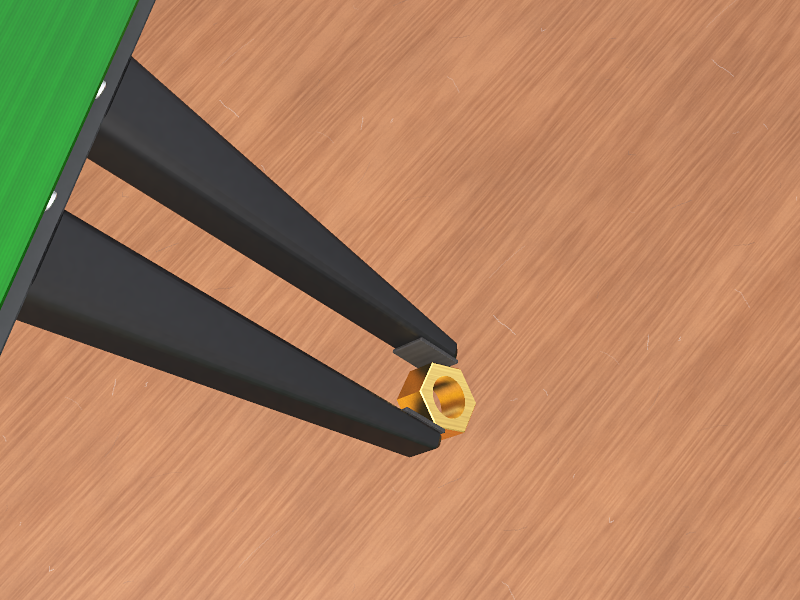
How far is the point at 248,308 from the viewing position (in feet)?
1.75

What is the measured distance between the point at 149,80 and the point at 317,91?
0.28 meters

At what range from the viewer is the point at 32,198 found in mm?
249

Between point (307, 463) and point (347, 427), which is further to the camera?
point (307, 463)

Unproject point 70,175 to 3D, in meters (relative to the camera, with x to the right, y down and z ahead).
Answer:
(-0.076, -0.029, 0.268)

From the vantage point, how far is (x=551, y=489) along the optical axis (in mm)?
506

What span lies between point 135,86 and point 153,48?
30.2 cm

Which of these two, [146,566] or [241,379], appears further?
[146,566]

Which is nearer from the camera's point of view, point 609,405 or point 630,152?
point 609,405

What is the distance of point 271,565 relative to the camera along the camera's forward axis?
0.50 metres

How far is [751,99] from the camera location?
0.56 metres

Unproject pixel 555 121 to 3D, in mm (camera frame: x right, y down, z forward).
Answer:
(75, -86, 560)

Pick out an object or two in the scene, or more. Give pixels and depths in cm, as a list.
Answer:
- nut [448, 395]: 34.2 cm

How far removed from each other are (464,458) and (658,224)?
0.472ft

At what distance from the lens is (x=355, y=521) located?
1.649ft

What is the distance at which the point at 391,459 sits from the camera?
0.51m

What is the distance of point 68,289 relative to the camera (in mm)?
258

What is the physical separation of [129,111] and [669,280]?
317 mm
